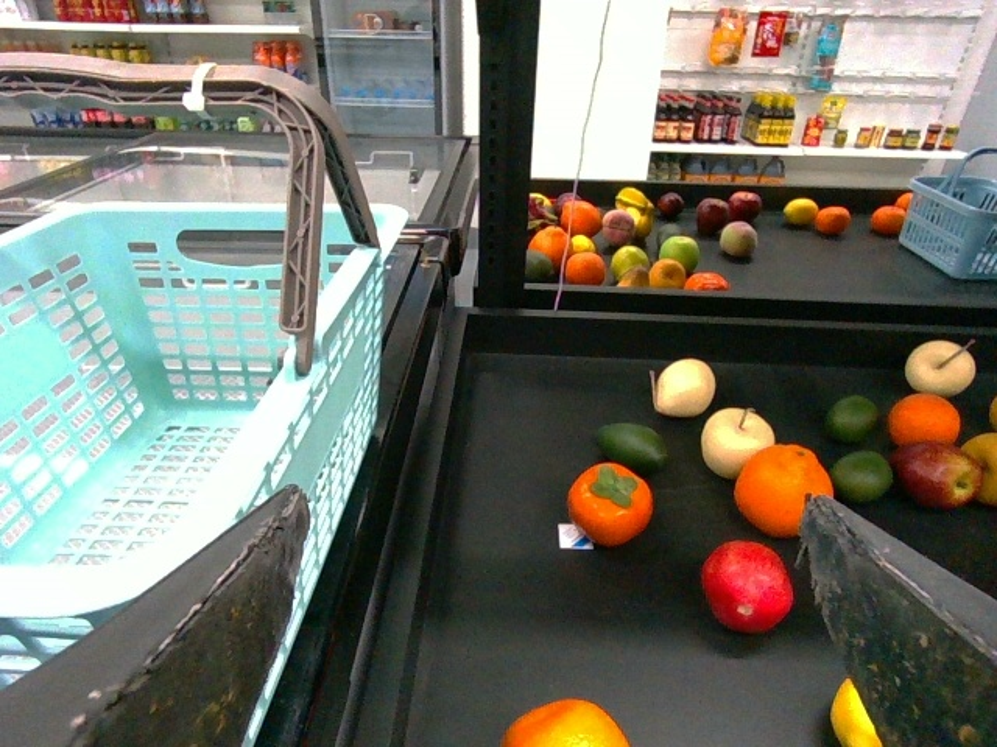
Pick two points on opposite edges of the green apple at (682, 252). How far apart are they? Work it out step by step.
Real size ≈ 8.1 cm
Opposite edges: (664, 242), (698, 261)
Size in pixels = √((698 - 664)² + (261 - 242)²) = 39 px
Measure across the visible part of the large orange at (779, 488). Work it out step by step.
Real size ≈ 9.8 cm
Opposite edges: (750, 522), (812, 452)
Size in pixels = √((812 - 750)² + (522 - 452)²) = 94 px
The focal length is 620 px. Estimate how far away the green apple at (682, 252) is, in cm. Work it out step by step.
Distance from the camera = focal length × real size / size in pixels = 620 × 8.1 / 39 = 128.8 cm
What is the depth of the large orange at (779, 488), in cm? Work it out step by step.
Distance from the camera = focal length × real size / size in pixels = 620 × 9.8 / 94 = 64.6 cm
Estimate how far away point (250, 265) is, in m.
0.533
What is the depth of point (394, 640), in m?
0.466
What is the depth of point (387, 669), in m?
0.444
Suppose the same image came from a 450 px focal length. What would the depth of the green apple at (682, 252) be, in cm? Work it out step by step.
Distance from the camera = focal length × real size / size in pixels = 450 × 8.1 / 39 = 93.5 cm
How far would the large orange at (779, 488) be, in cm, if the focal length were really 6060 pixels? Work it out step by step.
Distance from the camera = focal length × real size / size in pixels = 6060 × 9.8 / 94 = 631.8 cm
